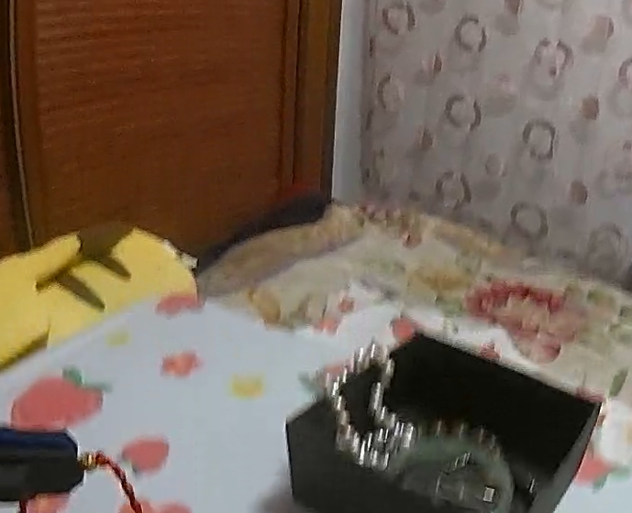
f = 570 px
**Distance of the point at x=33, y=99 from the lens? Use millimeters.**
865 mm

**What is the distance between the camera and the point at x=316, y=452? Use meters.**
0.265 m

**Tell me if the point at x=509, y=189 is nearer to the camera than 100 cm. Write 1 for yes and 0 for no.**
0

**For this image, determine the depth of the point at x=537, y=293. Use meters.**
1.232 m

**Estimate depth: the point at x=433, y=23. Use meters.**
2.095 m

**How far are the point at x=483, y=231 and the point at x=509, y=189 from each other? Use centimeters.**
21.2 cm

